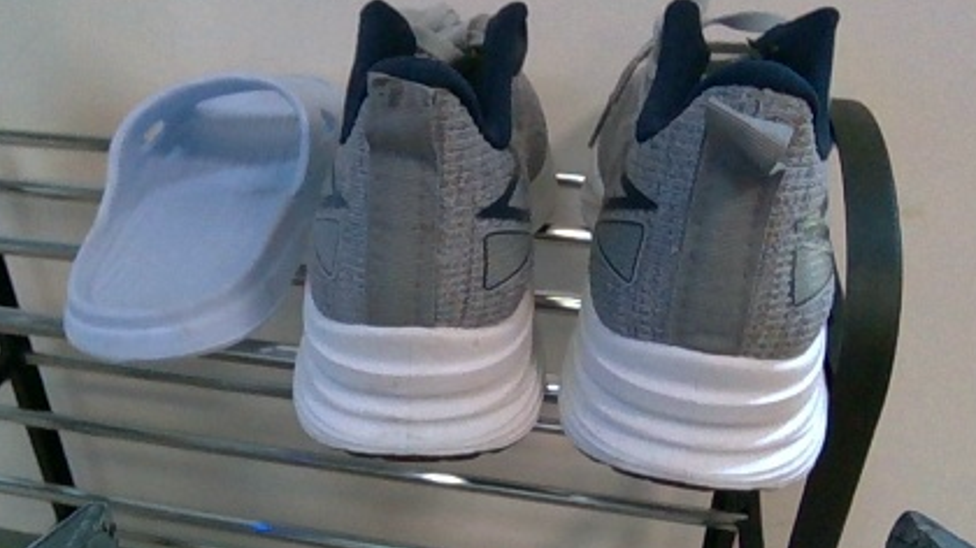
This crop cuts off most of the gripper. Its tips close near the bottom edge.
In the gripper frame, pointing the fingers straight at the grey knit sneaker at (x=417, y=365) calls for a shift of 1.1 cm left and 7.6 cm down.
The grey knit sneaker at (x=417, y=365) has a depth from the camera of 27.2 cm.
